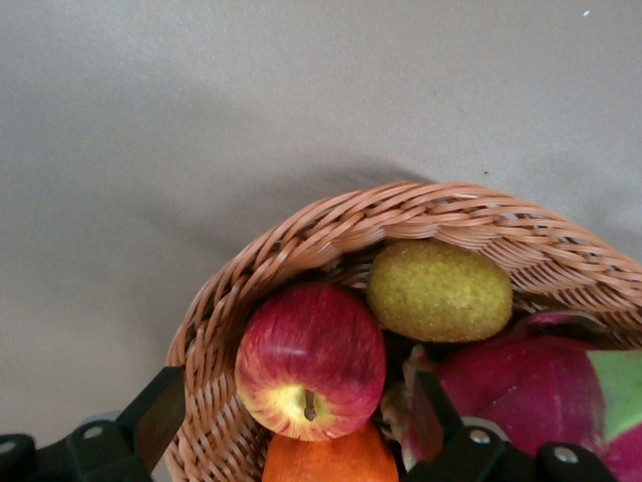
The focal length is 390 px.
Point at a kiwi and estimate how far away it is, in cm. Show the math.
Location: (439, 292)
Opposite edges: (367, 287), (512, 296)
Size in pixels = √((512 − 367)² + (296 − 287)²) = 145 px
Physical size ≈ 6.5 cm
Distance from the camera = focal length × physical size / size in pixels = 390 × 6.5 / 145 = 17.5 cm
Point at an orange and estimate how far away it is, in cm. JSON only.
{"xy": [329, 460], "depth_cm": 18.4}
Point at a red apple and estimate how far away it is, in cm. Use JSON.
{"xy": [310, 362], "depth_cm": 15.6}
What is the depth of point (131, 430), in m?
0.113
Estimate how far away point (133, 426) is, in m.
0.113
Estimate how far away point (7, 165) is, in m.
0.222
